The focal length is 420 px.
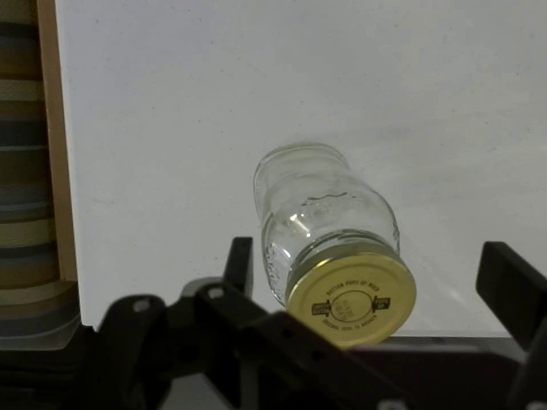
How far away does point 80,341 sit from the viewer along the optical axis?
64.7 cm

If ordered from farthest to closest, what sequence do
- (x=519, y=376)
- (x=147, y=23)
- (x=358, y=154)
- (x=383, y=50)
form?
(x=358, y=154)
(x=383, y=50)
(x=147, y=23)
(x=519, y=376)

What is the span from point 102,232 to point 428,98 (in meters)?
0.30

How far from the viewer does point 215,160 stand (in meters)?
0.35

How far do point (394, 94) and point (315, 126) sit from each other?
70 millimetres

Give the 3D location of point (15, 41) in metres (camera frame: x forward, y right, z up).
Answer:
(0.357, -0.213, 0.135)

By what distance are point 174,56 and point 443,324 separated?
0.37 metres

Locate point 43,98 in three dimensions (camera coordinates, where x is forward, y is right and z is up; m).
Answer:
(0.380, -0.203, 0.094)

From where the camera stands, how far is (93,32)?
12.19 inches

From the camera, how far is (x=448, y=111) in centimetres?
35.3

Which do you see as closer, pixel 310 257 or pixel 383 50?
pixel 310 257

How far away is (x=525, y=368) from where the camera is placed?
76 millimetres

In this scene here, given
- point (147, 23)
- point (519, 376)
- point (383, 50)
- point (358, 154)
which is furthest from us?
point (358, 154)

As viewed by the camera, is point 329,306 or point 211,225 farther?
point 211,225

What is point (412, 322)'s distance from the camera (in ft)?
1.42

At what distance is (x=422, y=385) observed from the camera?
83mm

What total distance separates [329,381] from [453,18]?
335mm

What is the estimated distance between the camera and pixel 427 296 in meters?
0.42

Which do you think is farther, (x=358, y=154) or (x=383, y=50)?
(x=358, y=154)

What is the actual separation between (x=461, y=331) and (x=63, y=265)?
1.360ft

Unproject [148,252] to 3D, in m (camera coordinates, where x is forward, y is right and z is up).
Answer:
(0.379, -0.111, -0.043)

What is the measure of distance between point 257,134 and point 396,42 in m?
0.13

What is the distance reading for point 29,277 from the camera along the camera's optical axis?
42.8cm
